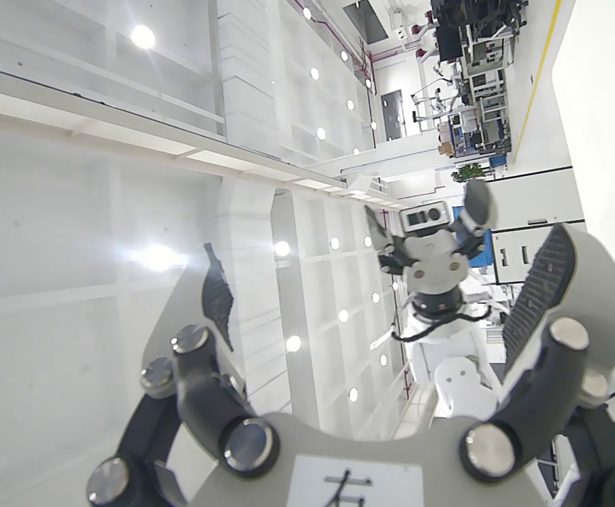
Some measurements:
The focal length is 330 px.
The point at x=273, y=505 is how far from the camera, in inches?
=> 2.6in
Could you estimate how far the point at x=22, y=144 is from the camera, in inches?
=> 105.3in
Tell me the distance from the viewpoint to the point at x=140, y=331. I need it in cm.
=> 336.5cm
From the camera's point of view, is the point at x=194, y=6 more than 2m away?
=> Yes
